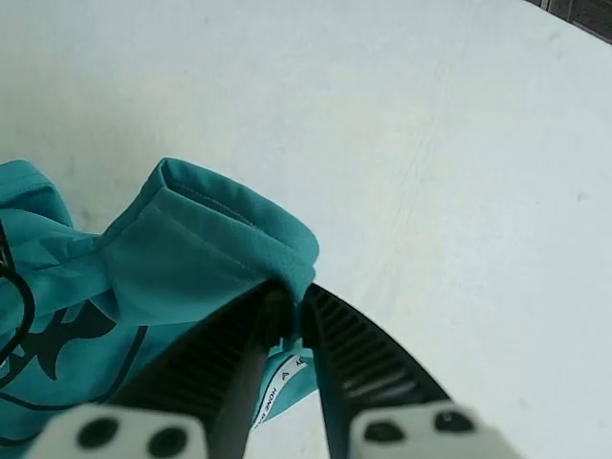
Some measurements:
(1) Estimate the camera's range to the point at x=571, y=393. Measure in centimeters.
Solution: 32.5 cm
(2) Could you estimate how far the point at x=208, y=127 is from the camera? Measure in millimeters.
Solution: 284 mm
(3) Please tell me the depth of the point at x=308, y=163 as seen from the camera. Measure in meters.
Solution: 0.298 m
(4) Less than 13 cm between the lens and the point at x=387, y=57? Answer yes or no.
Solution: no
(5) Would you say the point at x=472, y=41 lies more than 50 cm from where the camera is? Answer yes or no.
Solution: no
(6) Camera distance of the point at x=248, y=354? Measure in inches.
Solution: 4.0 in
